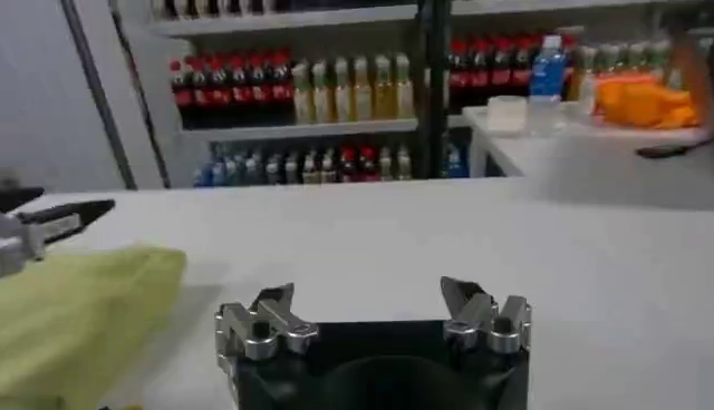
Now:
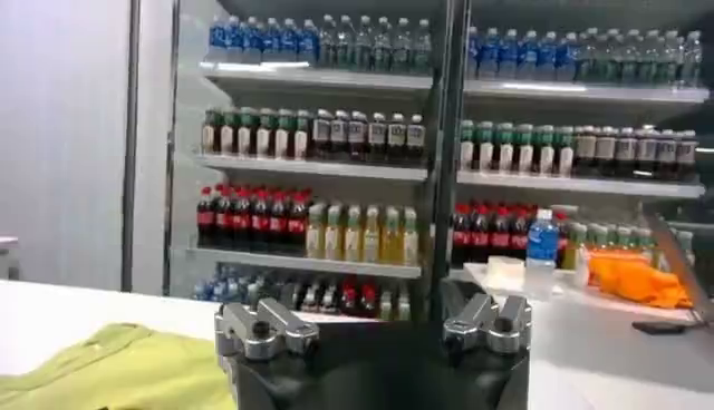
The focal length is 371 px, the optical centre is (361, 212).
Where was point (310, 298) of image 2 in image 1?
[310, 165]
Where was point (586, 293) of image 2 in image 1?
[590, 124]
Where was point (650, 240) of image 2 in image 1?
[665, 54]
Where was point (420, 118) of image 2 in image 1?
out of view
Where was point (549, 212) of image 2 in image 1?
[556, 38]
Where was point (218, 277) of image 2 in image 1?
[213, 158]
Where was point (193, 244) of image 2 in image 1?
[179, 128]
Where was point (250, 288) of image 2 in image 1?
[248, 164]
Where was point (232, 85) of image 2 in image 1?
out of view
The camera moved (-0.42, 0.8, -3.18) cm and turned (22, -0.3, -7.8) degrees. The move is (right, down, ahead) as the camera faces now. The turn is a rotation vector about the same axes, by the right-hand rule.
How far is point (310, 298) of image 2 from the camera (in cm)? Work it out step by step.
In image 1: (310, 165)
Lens distortion: small
Without the rotation = (310, 165) rotated by (-22, 0.3, 7.8) degrees = (308, 303)
Shift in y = 303 - 298 = 5 px, too small to triangulate
Depth ≈ 139.6 cm
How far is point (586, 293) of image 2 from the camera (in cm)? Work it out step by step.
In image 1: (590, 124)
Lens distortion: small
Without the rotation = (590, 124) rotated by (-22, 0.3, 7.8) degrees = (593, 300)
Shift in x = 593 - 586 = 7 px, too small to triangulate
Depth ≈ 92.1 cm
